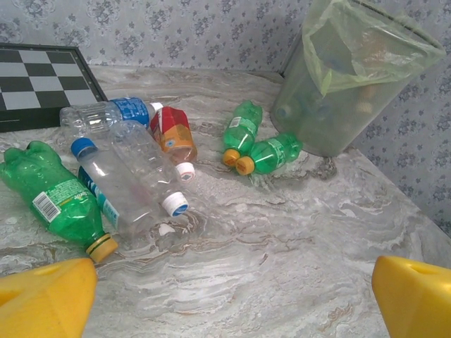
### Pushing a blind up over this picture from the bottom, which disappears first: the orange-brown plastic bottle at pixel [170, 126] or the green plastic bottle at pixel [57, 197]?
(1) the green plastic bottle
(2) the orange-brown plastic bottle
1

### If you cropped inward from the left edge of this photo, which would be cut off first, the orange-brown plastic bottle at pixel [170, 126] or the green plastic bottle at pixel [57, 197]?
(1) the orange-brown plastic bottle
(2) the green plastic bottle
2

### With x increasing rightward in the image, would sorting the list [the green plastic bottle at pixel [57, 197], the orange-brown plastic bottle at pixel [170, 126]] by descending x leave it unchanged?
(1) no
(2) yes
1

